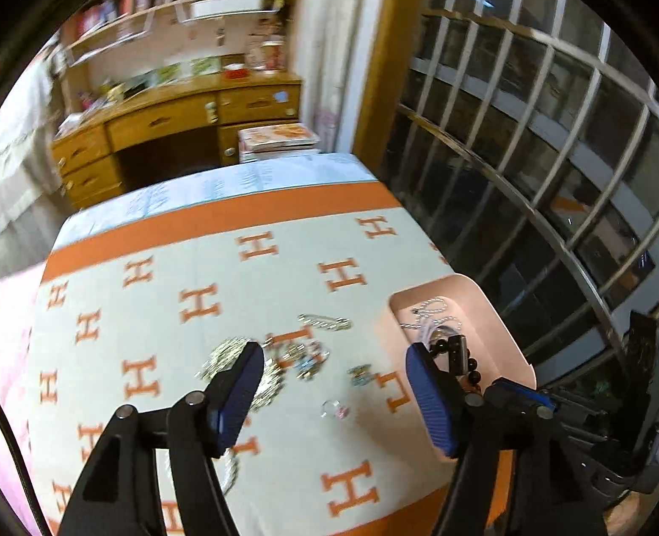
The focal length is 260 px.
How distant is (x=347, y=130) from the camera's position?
972 millimetres

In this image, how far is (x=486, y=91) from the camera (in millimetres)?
435

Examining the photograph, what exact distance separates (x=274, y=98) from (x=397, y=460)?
44.60 inches

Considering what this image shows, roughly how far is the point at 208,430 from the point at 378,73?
92.8 centimetres

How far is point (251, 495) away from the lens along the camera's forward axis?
15.2 centimetres

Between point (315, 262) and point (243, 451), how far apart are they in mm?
229

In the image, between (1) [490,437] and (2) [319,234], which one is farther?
(2) [319,234]

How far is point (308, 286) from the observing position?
30.0 cm

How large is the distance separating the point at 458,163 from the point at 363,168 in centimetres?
30.0

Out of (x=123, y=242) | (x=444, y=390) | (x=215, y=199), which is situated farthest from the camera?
(x=215, y=199)

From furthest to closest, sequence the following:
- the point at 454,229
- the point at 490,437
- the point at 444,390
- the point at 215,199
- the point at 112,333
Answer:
the point at 454,229 → the point at 215,199 → the point at 112,333 → the point at 444,390 → the point at 490,437

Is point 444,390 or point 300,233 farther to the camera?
point 300,233

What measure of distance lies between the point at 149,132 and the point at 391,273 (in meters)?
1.068

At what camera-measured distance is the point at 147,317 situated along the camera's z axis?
0.801 feet

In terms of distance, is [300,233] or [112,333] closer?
[112,333]

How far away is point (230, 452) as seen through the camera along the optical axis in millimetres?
175

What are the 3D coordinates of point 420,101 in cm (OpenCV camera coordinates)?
(28.3, -52.9, 66.2)

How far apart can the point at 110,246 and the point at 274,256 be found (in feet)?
0.906

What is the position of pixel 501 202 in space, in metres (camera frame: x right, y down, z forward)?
(0.398, -0.157, 0.498)

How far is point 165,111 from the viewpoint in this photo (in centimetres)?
72.8

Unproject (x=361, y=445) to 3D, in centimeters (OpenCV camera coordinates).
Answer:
(2.9, 16.0, 19.4)

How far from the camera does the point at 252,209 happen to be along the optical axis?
0.377m

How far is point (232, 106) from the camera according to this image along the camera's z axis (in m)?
0.834
